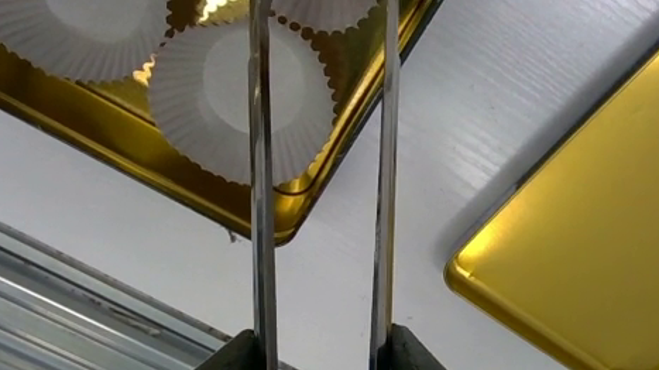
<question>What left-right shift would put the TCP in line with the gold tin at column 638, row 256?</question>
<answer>right by 16.0 cm</answer>
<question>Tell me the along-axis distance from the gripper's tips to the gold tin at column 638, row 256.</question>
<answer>approx. 10.9 cm</answer>
